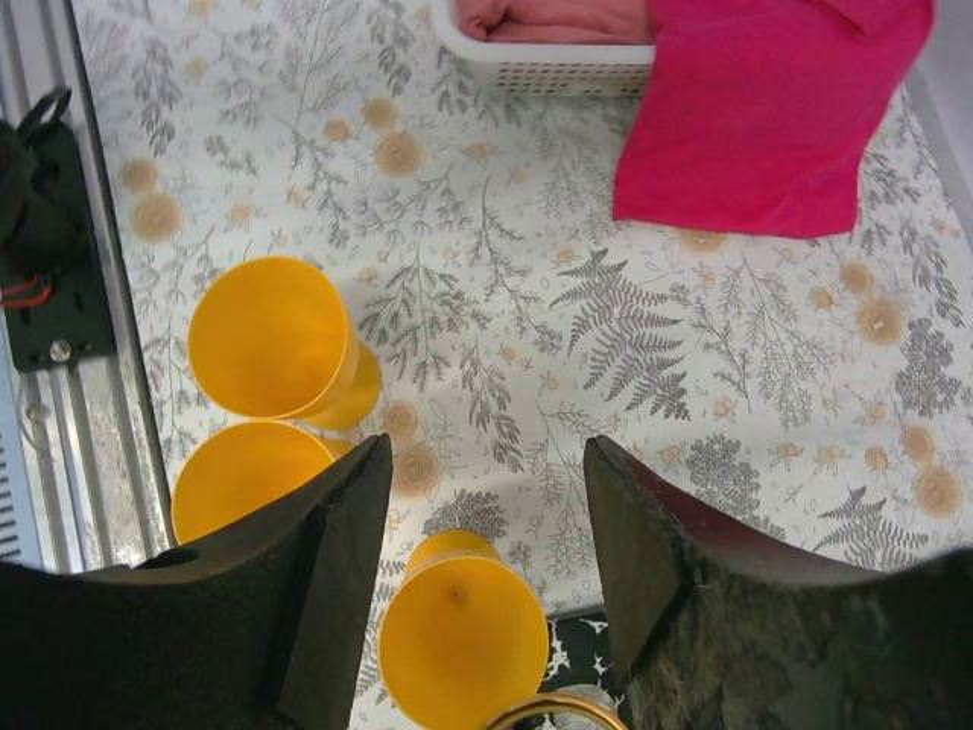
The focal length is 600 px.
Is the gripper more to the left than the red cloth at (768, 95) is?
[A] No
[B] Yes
[B]
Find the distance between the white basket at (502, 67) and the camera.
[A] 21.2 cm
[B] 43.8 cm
[B]
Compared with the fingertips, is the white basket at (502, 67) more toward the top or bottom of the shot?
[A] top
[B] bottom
[A]
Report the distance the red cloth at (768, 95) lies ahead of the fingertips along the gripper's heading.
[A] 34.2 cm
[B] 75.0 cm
[A]
